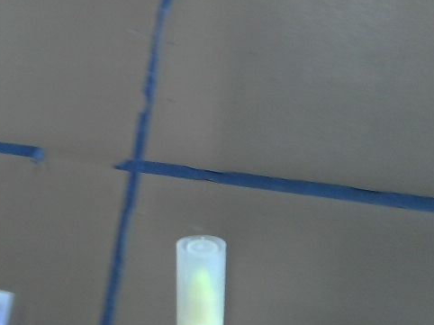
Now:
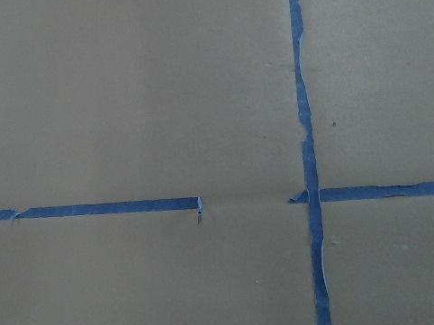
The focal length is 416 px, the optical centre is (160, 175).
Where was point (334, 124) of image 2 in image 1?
[172, 101]
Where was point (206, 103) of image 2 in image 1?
[71, 58]
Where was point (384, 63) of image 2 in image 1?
[234, 48]
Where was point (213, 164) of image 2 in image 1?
[62, 119]
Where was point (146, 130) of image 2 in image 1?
[14, 75]
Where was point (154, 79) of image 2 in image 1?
[33, 26]
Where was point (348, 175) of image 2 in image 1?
[170, 152]
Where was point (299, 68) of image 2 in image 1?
[158, 39]
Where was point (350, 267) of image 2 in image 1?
[147, 238]
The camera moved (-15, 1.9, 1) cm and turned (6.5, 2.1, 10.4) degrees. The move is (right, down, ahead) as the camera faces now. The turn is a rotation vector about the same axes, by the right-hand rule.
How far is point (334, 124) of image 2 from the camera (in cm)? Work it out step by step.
In image 1: (172, 101)
Lens distortion: small
With the camera's turn undone = (172, 101) rotated by (-6.5, -2.1, -10.4) degrees = (148, 149)
Parallax in x = 148 - 334 = -186 px
Pixels from centre = 148 - 160 = -12 px
Depth = (focal length * move right - pixels from centre * move ahead) / parallax = (416 * (-15) - (-12) * 1) / (-186) = (-6240 - (-12)) / (-186) = -6228 / (-186) = 33.5 cm
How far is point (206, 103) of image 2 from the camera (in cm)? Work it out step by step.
In image 1: (71, 58)
Lens distortion: small
With the camera's turn undone = (71, 58) rotated by (-6.5, -2.1, -10.4) degrees = (42, 125)
Parallax in x = 42 - 206 = -164 px
Pixels from centre = 42 - 160 = -118 px
Depth = (focal length * move right - pixels from centre * move ahead) / parallax = (416 * (-15) - (-118) * 1) / (-164) = (-6240 - (-118)) / (-164) = -6122 / (-164) = 37.3 cm
